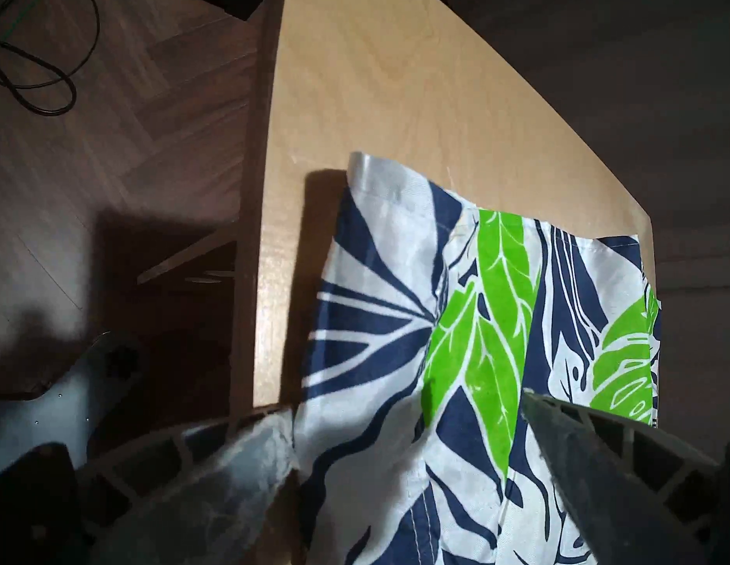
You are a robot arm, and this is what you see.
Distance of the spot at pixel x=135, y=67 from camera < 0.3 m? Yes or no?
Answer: No.
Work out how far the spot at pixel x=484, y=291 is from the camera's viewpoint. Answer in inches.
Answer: That's 6.9 in.
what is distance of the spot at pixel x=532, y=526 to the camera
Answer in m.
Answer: About 0.188 m from the camera.
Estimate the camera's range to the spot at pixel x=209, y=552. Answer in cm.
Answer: About 7.2 cm.
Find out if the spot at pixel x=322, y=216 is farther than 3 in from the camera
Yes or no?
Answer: Yes.
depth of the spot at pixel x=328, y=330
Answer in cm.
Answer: 11.2 cm from the camera.
